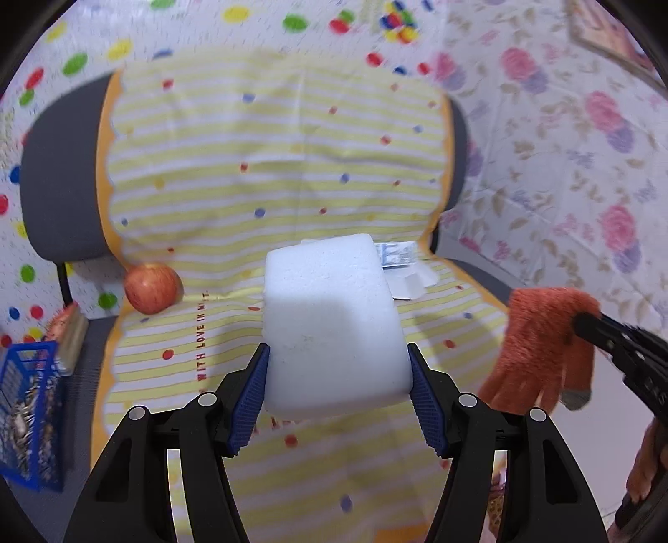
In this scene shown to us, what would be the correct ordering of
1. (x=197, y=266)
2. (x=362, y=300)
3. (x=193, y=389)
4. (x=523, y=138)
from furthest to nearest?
(x=523, y=138)
(x=197, y=266)
(x=193, y=389)
(x=362, y=300)

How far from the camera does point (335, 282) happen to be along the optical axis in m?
0.14

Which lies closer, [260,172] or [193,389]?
[193,389]

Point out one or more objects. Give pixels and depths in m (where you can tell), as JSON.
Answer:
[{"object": "blue basket", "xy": [29, 414]}, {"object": "red apple", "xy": [152, 288], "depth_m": 0.265}, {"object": "white foam block", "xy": [332, 326], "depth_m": 0.120}]

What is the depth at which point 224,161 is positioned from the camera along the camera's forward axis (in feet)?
0.86

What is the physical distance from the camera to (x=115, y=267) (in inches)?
14.68

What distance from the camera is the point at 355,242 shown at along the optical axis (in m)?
0.16

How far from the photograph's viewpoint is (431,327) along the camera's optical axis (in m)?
0.32

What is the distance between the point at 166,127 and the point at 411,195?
396mm

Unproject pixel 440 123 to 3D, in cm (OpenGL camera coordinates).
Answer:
(19.2, 30.0, -38.2)

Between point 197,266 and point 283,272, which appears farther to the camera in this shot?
point 197,266

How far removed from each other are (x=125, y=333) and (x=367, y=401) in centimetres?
31.3

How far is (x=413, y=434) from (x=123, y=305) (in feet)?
1.33

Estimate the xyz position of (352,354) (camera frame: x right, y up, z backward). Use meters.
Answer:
(0.007, -0.030, -0.109)

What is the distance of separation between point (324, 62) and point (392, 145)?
174 mm

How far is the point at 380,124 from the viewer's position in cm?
34.4

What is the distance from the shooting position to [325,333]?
118mm

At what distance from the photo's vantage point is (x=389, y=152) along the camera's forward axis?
1.196 feet
